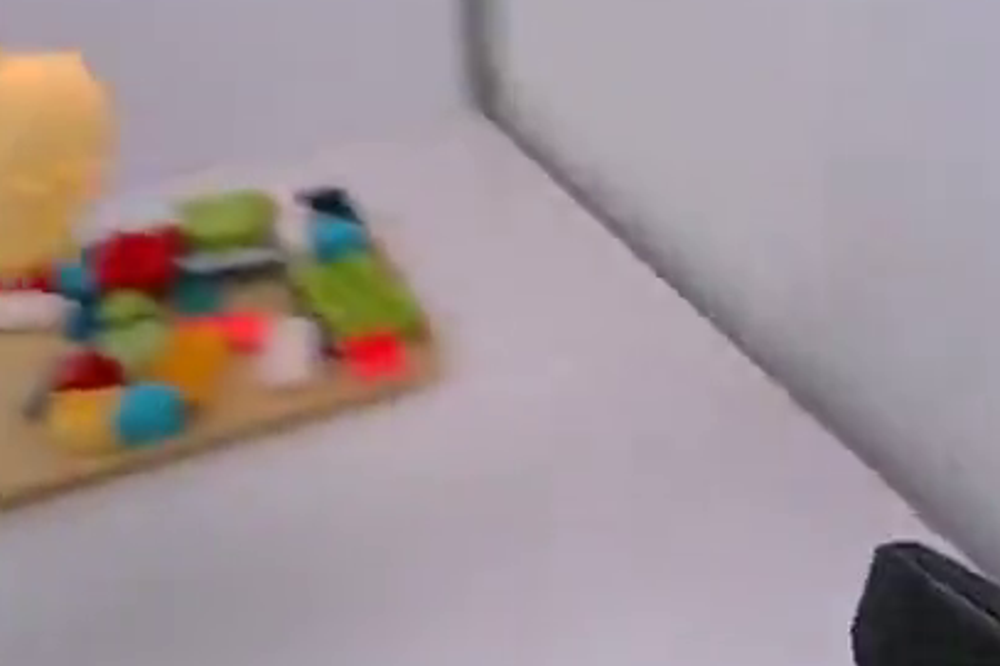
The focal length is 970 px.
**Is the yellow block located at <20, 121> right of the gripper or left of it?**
left

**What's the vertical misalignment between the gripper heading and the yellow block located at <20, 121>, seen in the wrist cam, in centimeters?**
up 0.5 cm

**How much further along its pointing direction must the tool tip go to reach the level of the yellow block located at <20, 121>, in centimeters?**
13.3 cm

